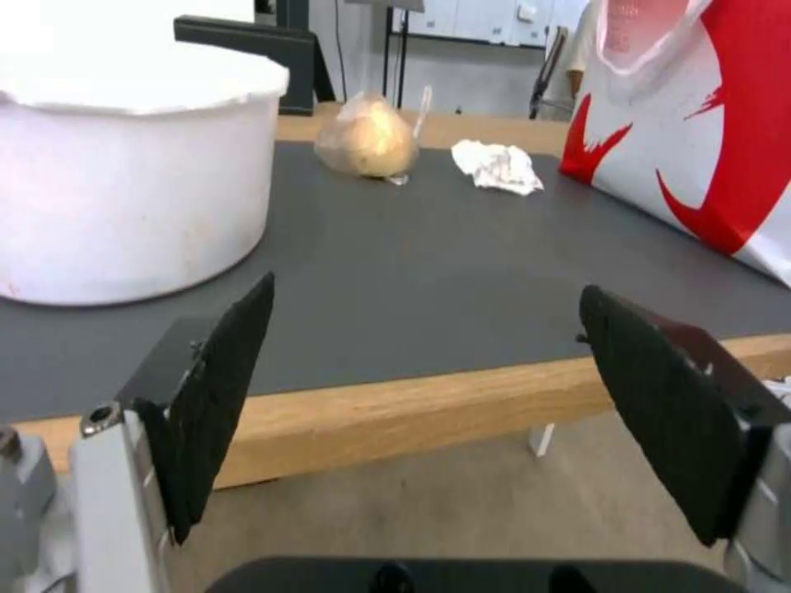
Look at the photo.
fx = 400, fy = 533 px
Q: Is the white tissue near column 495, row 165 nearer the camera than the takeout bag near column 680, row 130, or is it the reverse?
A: takeout bag
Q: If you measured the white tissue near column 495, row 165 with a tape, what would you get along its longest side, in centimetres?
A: 10.5
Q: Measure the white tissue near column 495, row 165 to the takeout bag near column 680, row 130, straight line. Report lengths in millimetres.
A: 181
